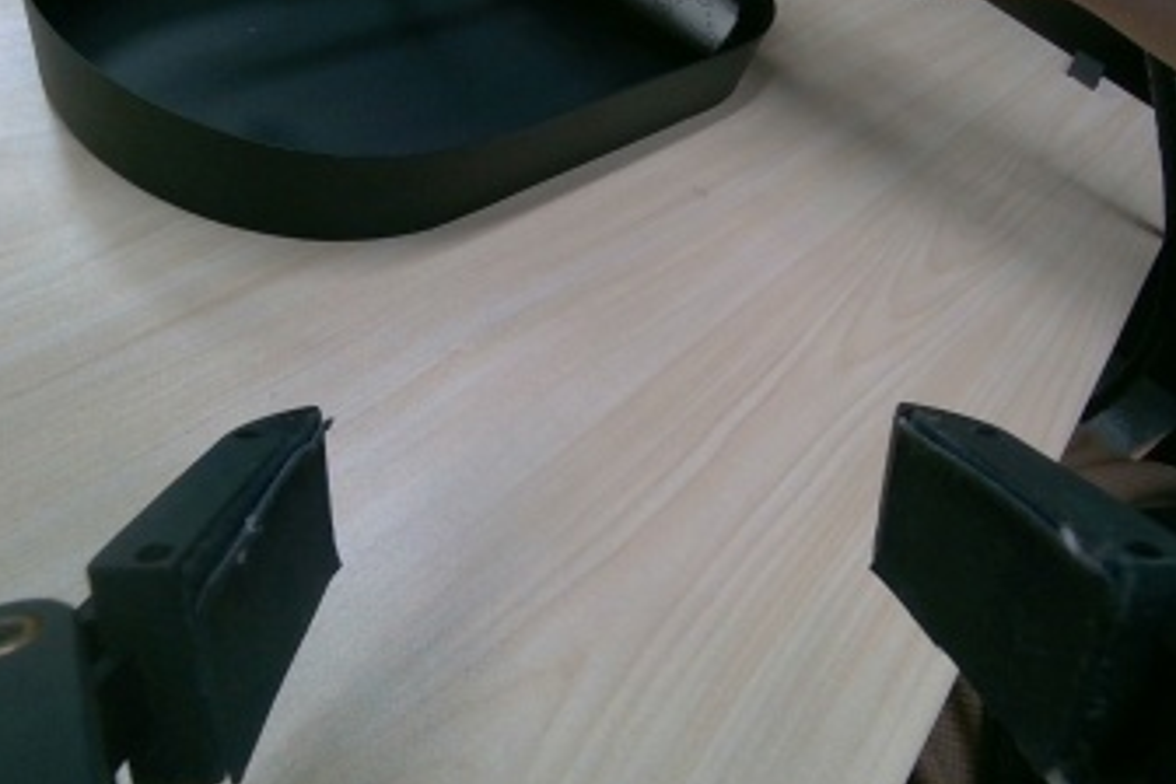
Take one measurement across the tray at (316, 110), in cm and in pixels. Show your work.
Physical size ≈ 22.1 cm
Edges: (57, 110), (701, 110)
Size in pixels = 701 - 57 = 644 px
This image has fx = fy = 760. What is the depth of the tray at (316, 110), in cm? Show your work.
Depth = focal length · physical size / size in pixels = 760 · 22.1 / 644 = 26.1 cm
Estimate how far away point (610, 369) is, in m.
0.214
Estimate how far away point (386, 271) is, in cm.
21.1
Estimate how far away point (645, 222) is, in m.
0.257
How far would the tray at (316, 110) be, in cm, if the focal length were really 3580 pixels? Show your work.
Depth = focal length · physical size / size in pixels = 3580 · 22.1 / 644 = 122.9 cm
